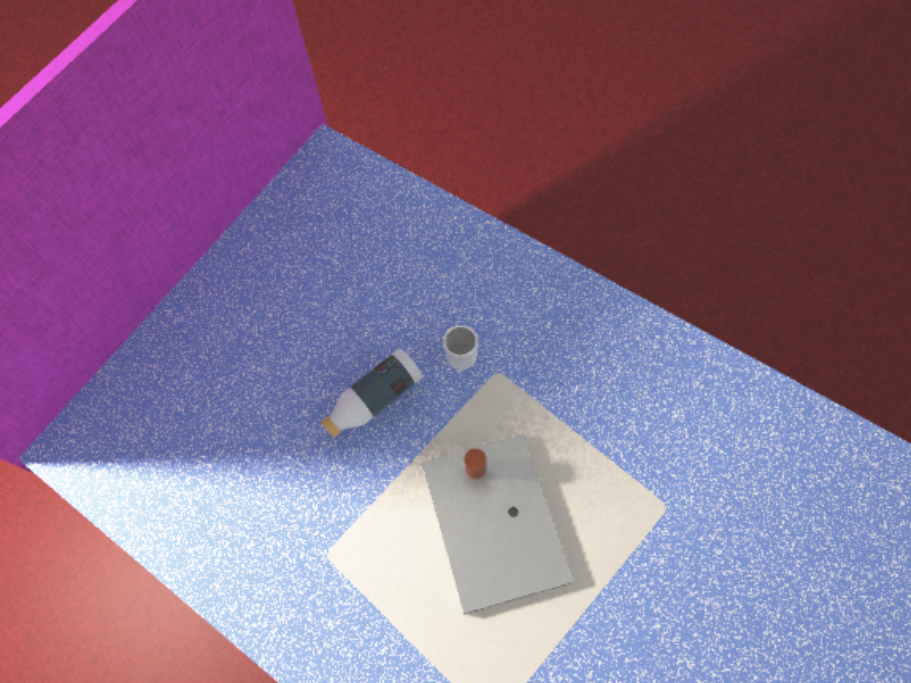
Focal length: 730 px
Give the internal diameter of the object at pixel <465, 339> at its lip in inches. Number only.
1.7

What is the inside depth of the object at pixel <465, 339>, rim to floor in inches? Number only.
2.1

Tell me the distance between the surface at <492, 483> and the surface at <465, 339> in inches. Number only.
8.6

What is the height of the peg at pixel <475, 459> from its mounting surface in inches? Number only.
1.9

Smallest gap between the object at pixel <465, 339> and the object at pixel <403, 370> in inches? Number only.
1.8

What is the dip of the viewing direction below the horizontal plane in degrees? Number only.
66

